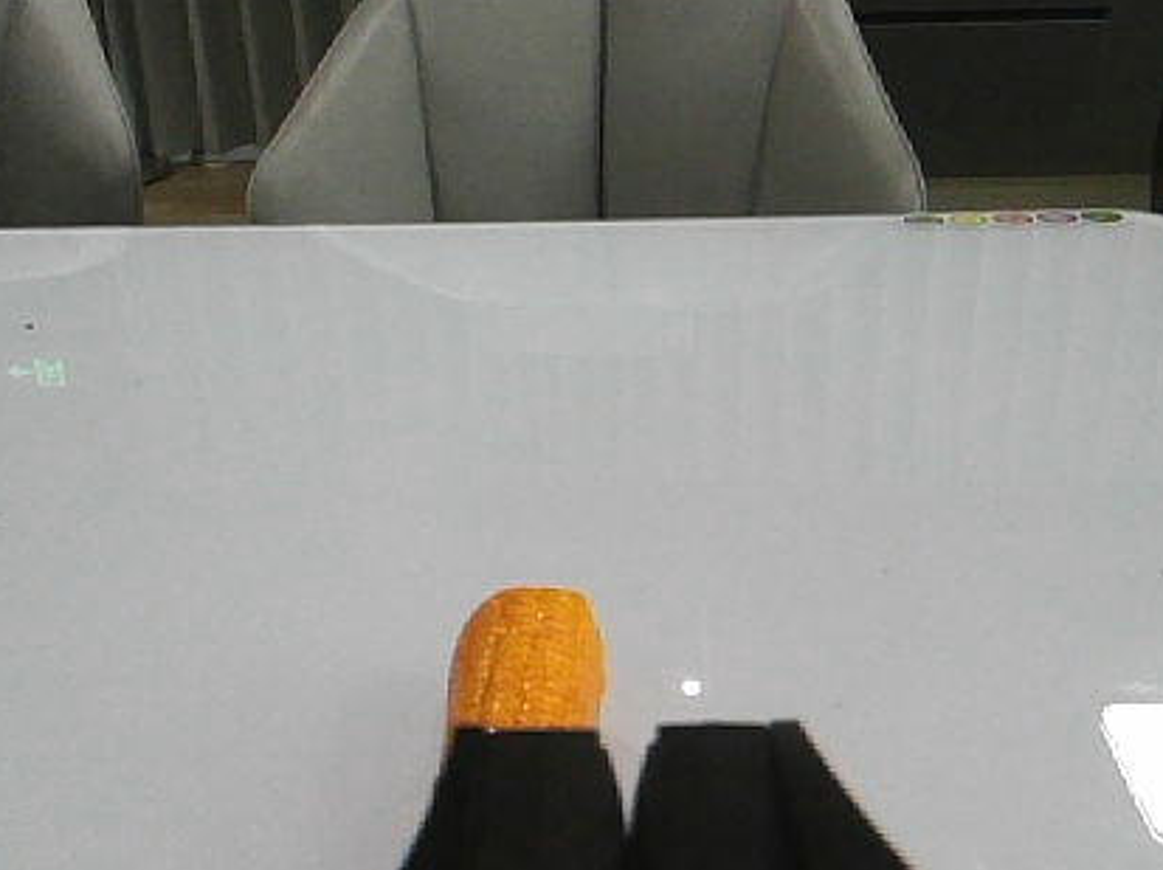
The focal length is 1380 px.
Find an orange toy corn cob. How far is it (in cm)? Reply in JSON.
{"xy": [530, 660], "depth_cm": 37.6}
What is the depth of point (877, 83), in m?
0.94
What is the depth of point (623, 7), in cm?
102.5
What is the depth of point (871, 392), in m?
0.64
